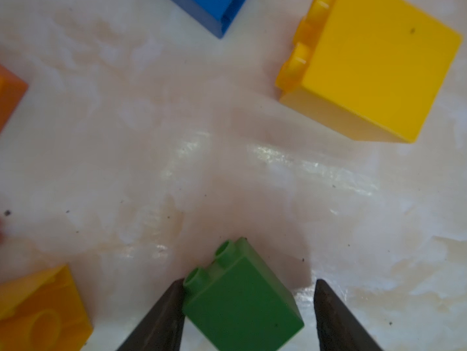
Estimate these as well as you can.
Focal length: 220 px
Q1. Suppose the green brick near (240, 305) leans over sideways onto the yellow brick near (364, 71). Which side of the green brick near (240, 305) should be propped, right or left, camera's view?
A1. right

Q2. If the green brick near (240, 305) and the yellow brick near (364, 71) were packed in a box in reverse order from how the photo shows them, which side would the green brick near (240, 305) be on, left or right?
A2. right

